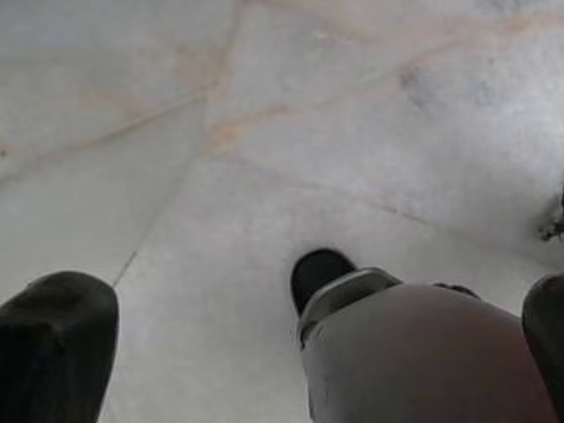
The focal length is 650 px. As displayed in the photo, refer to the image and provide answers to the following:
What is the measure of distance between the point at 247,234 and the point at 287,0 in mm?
218

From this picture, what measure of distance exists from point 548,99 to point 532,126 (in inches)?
1.12

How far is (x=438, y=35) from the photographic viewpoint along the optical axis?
1.992ft

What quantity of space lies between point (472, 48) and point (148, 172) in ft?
1.05

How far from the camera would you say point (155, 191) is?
2.009 ft

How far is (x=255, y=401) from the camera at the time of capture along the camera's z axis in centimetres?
60.6

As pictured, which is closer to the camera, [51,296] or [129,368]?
[51,296]

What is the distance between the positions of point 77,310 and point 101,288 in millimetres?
15

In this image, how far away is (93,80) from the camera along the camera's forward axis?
2.014 ft

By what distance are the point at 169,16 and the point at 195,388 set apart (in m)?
0.35

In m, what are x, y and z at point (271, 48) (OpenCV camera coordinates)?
(-0.010, -0.149, 0.610)

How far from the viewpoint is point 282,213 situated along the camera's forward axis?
0.61m

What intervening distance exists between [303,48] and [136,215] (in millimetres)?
219

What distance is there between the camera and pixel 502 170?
606 millimetres

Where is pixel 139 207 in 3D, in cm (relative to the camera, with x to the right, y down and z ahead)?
(-13.4, -0.3, 61.3)

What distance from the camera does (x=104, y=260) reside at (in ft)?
2.01

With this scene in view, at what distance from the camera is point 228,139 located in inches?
24.04

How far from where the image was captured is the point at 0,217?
2.021 feet

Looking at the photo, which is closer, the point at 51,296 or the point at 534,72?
the point at 51,296

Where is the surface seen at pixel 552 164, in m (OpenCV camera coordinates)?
(0.250, -0.043, 0.605)
